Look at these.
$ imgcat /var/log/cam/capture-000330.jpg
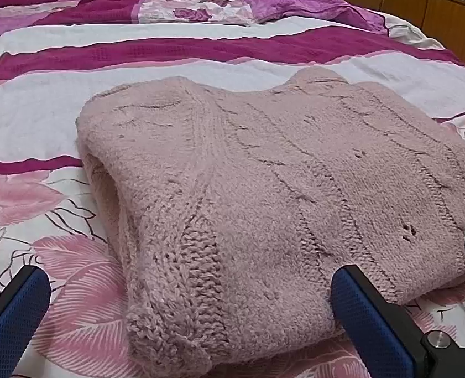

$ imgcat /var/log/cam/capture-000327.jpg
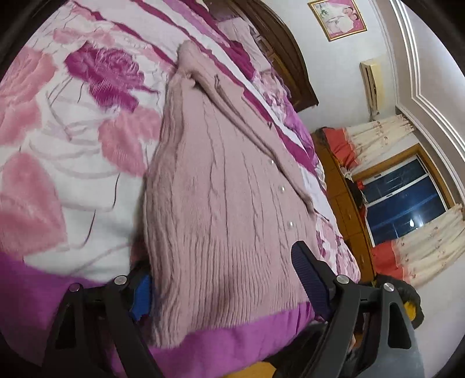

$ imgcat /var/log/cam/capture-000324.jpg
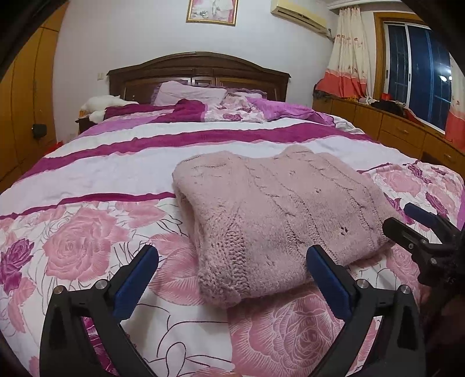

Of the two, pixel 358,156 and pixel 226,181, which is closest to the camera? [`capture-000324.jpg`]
pixel 226,181

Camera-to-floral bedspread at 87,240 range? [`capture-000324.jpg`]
13 centimetres

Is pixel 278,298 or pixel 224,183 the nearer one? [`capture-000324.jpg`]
pixel 278,298

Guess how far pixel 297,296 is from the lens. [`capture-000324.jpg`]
11 centimetres

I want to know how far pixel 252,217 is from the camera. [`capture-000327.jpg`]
19 centimetres

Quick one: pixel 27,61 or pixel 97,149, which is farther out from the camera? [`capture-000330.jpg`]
pixel 27,61

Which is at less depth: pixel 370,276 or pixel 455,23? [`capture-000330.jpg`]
pixel 370,276

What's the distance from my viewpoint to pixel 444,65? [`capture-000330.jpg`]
53 centimetres

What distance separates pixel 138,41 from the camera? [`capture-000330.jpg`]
49 centimetres

